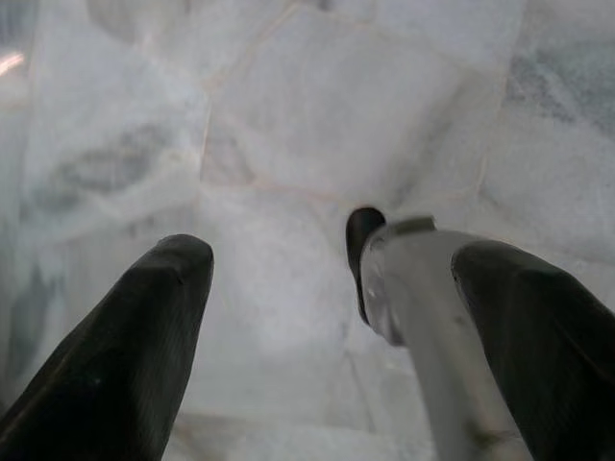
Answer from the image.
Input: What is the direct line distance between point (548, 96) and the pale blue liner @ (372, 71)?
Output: I can't spot any pale blue liner.
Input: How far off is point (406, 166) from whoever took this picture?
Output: About 25 in.
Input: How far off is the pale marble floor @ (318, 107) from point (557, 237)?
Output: About 17 in.
